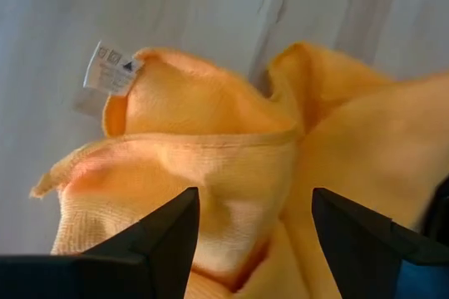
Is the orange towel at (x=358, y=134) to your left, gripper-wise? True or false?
False.

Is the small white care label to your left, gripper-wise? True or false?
True.

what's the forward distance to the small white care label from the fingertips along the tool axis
2.8 cm ahead.

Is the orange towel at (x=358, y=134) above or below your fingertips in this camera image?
In the camera image, the orange towel at (x=358, y=134) is above the fingertips.

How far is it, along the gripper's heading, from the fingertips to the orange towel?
Still 3.3 cm.

